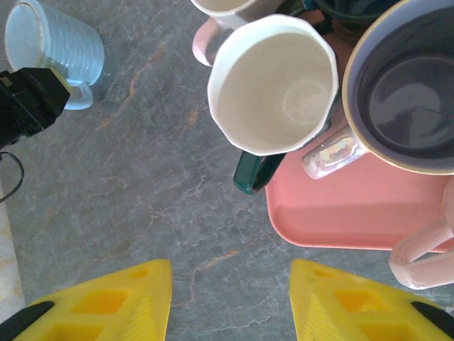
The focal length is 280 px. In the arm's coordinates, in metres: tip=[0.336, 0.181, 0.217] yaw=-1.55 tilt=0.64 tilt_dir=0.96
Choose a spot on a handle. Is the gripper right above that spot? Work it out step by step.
Handle: pixel (342, 148)
Where the gripper would land: (338, 188)
Error right in the image ≈ 0.019 m
Error up in the image ≈ 0.041 m
Image right, in the arm's axes = (cos(yaw), sin(yaw)) = (cos(-1.55), sin(-1.55)) = (0.021, -1.000)
Image up, in the arm's axes = (-sin(yaw), cos(yaw)) = (1.000, 0.021)
Move = error right * image right + error up * image up = 0.019 * (0.021, -1.000) + 0.041 * (1.000, 0.021) = (0.041, -0.018) m
New position = tip + move = (0.336, 0.181) + (0.041, -0.018) = (0.377, 0.163) m
Length of the move = sqrt(0.041^2 + (-0.018)^2) = 0.045 m
Lined up (within 0.02 m)? 0.045 >= 0.02, so no
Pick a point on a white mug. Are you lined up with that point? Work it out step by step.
White mug: pixel (228, 14)
Where the gripper would land: (338, 188)
Error right in the image ≈ -0.057 m
Error up in the image ≈ 0.130 m
Image right, in the arm's axes = (cos(yaw), sin(yaw)) = (cos(-1.55), sin(-1.55)) = (0.021, -1.000)
Image up, in the arm's axes = (-sin(yaw), cos(yaw)) = (1.000, 0.021)
Move = error right * image right + error up * image up = -0.057 * (0.021, -1.000) + 0.130 * (1.000, 0.021) = (0.129, 0.060) m
New position = tip + move = (0.336, 0.181) + (0.129, 0.060) = (0.465, 0.241) m
Length of the move = sqrt(0.129^2 + 0.060^2) = 0.142 m
Lined up (within 0.02 m)? 0.142 >= 0.02, so no
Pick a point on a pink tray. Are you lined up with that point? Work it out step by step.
Pink tray: pixel (367, 205)
Where the gripper would land: (338, 188)
Error right in the image ≈ 0.026 m
Error up in the image ≈ -0.014 m
Image right, in the arm's axes = (cos(yaw), sin(yaw)) = (cos(-1.55), sin(-1.55)) = (0.021, -1.000)
Image up, in the arm's axes = (-sin(yaw), cos(yaw)) = (1.000, 0.021)
Move = error right * image right + error up * image up = 0.026 * (0.021, -1.000) + (-0.014) * (1.000, 0.021) = (-0.013, -0.026) m
New position = tip + move = (0.336, 0.181) + (-0.013, -0.026) = (0.323, 0.155) m
Length of the move = sqrt((-0.013)^2 + (-0.026)^2) = 0.029 m
Lined up (within 0.02 m)? 0.029 >= 0.02, so no
